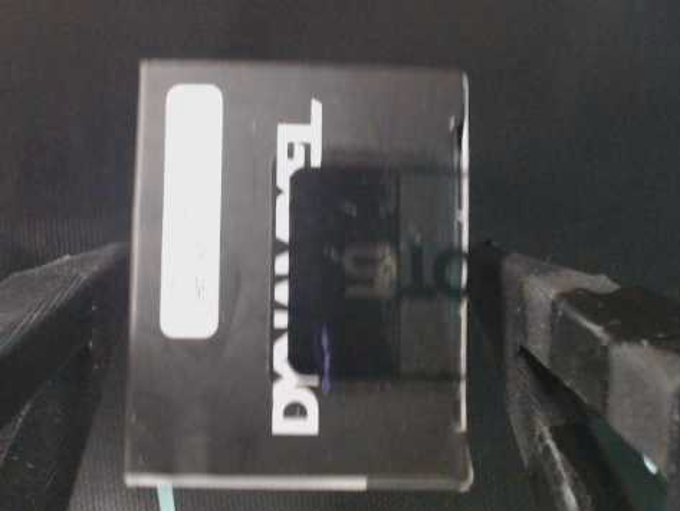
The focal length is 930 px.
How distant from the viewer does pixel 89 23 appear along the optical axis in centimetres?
18.7

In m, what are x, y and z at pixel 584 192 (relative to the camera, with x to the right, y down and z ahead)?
(0.049, -0.013, 0.191)

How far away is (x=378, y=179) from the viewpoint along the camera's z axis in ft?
0.49

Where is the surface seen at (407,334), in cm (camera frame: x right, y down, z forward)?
(1.0, 1.2, 14.5)

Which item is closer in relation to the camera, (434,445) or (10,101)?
(434,445)

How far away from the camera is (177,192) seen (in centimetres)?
14.6

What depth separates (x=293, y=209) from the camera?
0.15m

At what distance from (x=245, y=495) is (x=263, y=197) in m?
0.06

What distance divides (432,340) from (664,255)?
2.76 inches

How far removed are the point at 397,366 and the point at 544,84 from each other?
0.261 ft

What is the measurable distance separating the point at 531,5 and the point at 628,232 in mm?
51

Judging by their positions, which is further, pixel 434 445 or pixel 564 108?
pixel 564 108

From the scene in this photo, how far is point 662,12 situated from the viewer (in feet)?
0.65

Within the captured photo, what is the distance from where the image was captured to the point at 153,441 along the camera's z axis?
0.14 metres

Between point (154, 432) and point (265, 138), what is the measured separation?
4.9 centimetres

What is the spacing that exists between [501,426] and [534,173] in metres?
0.05

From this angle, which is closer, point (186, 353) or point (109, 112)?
point (186, 353)

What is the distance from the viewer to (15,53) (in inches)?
7.29

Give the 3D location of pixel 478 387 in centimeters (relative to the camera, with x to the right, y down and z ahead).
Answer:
(2.7, 2.6, 18.5)

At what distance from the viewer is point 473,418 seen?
0.602ft

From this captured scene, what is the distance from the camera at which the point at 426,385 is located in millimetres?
142
